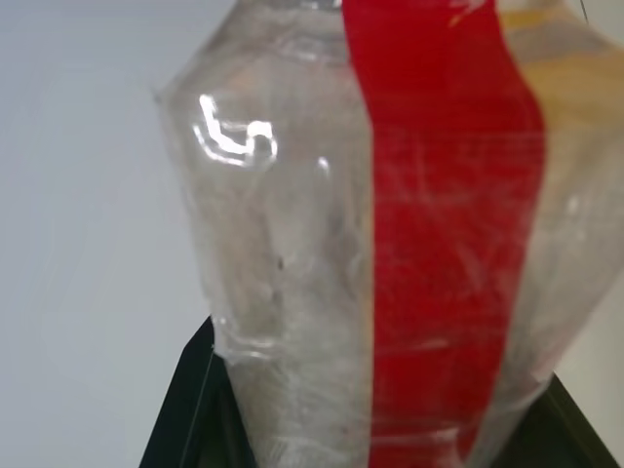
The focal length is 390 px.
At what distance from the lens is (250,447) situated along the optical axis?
0.224 ft

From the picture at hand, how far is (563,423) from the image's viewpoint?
0.063 metres

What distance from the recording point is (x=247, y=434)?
6.8cm

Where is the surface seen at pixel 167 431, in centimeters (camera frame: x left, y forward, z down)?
(2.2, 5.8, 3.0)

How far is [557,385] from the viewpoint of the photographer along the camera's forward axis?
0.069 m

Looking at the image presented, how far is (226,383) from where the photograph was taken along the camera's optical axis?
2.59 inches

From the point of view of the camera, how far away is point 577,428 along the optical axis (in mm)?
61

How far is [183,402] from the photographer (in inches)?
2.43

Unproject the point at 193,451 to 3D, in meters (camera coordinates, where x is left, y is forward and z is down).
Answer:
(0.018, 0.057, 0.032)

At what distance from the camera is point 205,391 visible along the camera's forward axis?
0.063m

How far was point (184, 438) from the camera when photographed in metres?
0.057
